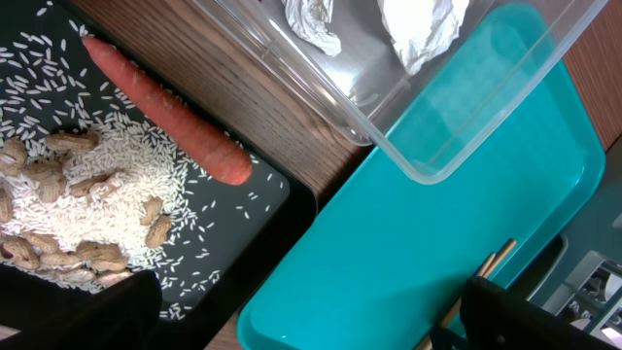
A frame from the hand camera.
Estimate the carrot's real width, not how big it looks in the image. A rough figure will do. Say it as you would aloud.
twenty-one millimetres
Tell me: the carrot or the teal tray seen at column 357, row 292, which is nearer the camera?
the carrot
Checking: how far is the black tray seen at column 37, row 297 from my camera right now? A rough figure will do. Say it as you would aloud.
two hundred twenty-six millimetres
